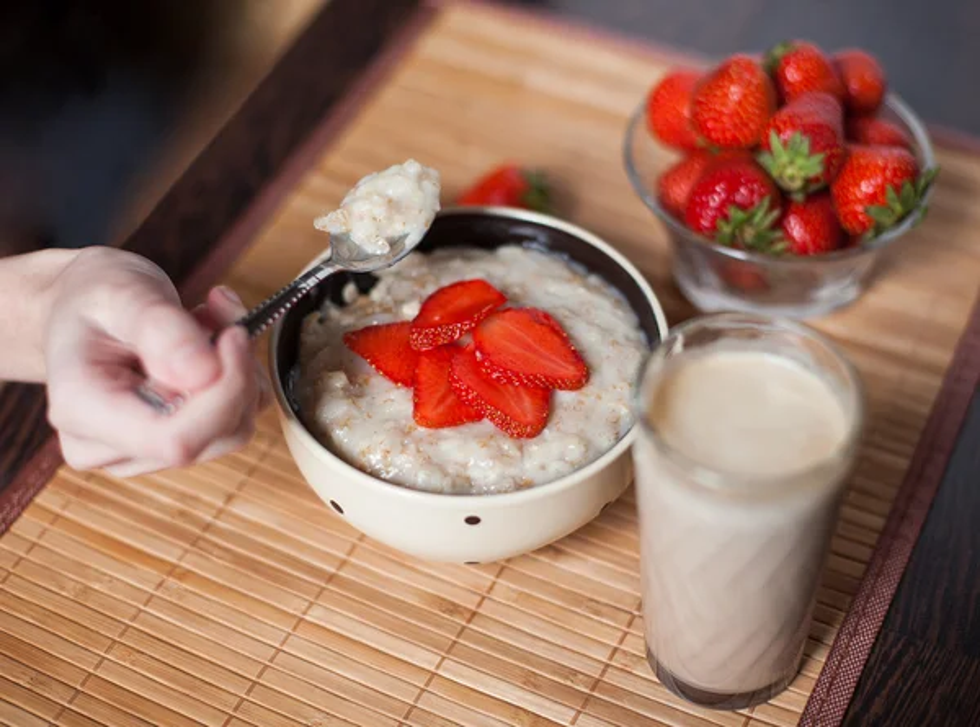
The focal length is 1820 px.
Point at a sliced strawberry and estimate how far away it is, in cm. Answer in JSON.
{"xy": [530, 350], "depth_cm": 64.0}
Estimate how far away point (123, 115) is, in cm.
88.0
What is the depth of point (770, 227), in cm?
71.5
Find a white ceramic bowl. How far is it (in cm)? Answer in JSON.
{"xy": [469, 512], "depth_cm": 60.6}
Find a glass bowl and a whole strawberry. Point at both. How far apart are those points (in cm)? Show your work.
Glass bowl: at (766, 272), depth ~ 72.6 cm
Whole strawberry: at (877, 188), depth ~ 70.6 cm
Difference across the image ~ 5.1 cm
Depth difference = 72.6 - 70.6 = 2.0 cm
Distance = sqrt(difference across the image**2 + depth difference**2) = sqrt(5.1**2 + 2.0**2) = 5.5 cm
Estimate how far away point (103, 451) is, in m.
0.591
